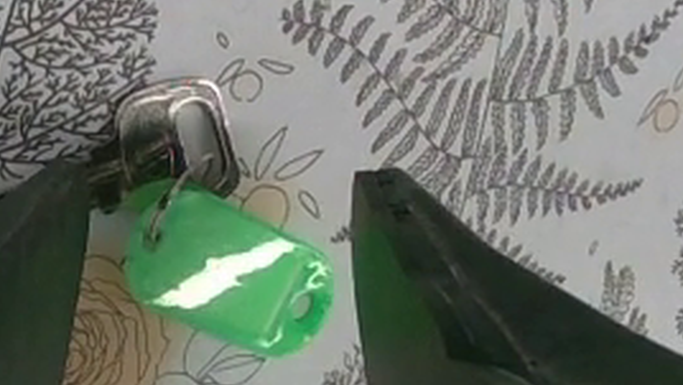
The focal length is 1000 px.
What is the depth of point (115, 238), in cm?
17.3
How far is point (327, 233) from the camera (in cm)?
19.0
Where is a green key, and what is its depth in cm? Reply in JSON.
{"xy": [212, 266], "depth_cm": 16.8}
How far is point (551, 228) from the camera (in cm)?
21.4
